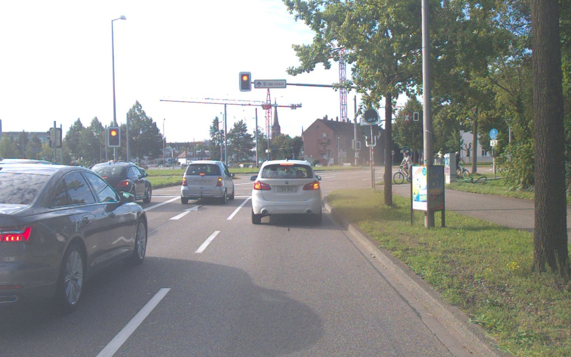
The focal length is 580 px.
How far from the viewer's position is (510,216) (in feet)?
43.8

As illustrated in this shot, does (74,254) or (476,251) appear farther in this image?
(476,251)

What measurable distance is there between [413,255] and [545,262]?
2.32 metres

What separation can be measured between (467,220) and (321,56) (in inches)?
294

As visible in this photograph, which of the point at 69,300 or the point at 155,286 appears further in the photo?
the point at 155,286

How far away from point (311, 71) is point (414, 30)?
3.71 metres

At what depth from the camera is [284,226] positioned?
14.2 m

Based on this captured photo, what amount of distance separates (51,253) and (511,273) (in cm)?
492

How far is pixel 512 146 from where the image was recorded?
62.3 feet

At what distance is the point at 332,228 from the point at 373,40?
215 inches

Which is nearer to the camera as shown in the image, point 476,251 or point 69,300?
point 69,300

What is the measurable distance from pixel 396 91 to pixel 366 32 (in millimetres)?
1741

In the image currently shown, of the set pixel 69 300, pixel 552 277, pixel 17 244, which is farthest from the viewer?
pixel 552 277

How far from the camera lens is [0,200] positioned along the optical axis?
551 cm

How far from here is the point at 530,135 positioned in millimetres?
19028

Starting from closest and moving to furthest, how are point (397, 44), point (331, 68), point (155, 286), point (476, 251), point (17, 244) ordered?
point (17, 244) < point (155, 286) < point (476, 251) < point (397, 44) < point (331, 68)

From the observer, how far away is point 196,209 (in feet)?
62.6

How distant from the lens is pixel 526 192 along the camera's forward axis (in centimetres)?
1881

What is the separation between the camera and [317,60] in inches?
698

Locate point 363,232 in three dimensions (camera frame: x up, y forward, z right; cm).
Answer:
(-102, 1167, 157)

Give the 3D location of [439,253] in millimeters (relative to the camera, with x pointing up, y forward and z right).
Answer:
(-1020, 8300, 2190)

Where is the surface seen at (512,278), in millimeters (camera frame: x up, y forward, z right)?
(-1074, 6579, 2560)

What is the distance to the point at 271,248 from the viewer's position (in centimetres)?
1061
